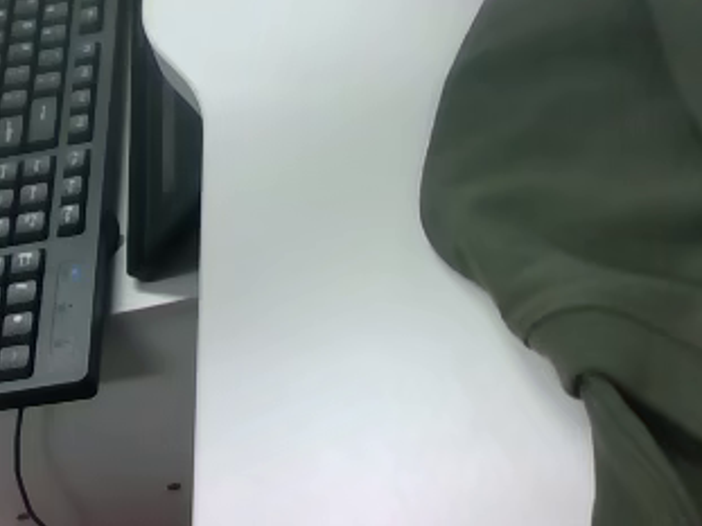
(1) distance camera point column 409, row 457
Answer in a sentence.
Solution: The depth is 36.9 cm.
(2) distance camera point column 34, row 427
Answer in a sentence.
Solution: The depth is 72.6 cm.
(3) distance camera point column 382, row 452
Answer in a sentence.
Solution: The depth is 37.1 cm.
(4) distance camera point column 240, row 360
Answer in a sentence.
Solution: The depth is 39.6 cm.
